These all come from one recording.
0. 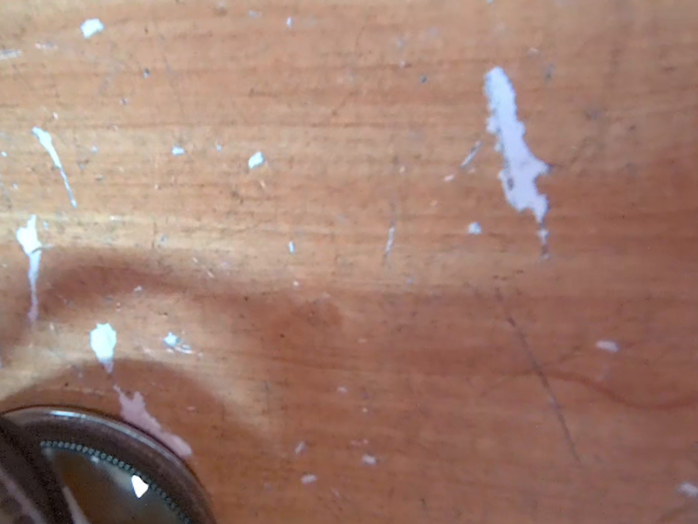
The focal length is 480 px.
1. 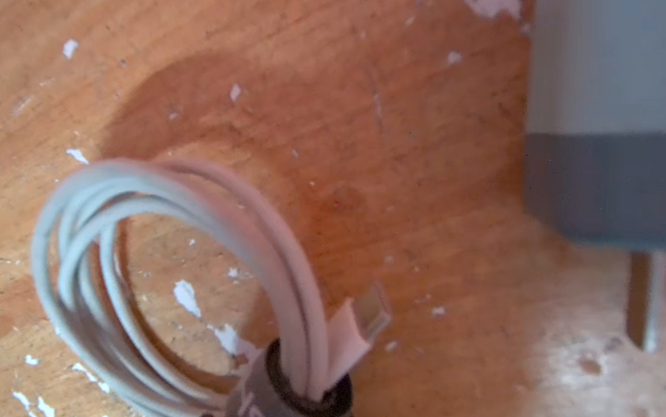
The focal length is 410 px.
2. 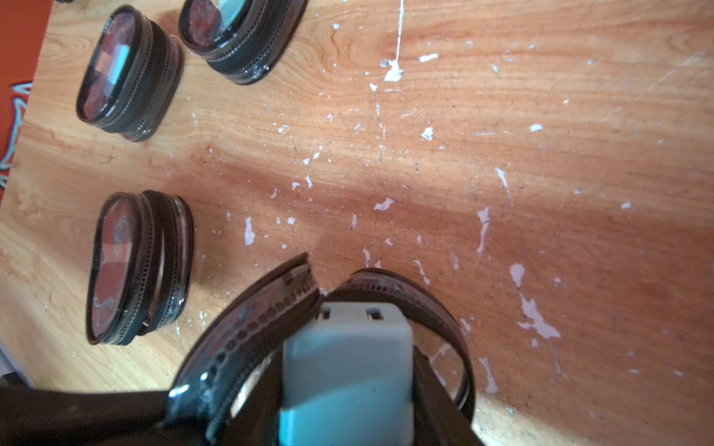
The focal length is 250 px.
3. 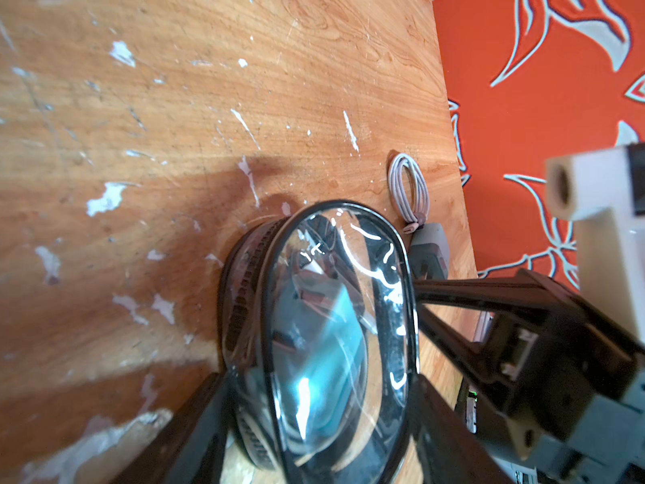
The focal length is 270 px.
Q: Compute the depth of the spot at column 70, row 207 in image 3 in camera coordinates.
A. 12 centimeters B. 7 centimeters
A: B
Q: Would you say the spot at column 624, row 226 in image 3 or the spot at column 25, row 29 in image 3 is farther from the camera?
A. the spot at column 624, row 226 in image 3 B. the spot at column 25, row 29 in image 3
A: A
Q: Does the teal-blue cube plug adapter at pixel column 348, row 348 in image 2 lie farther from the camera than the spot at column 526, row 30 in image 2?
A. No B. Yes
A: A
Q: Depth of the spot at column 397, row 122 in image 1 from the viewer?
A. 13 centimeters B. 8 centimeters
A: B
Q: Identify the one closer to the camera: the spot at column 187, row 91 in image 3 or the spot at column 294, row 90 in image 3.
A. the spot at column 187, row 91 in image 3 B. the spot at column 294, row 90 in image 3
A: A
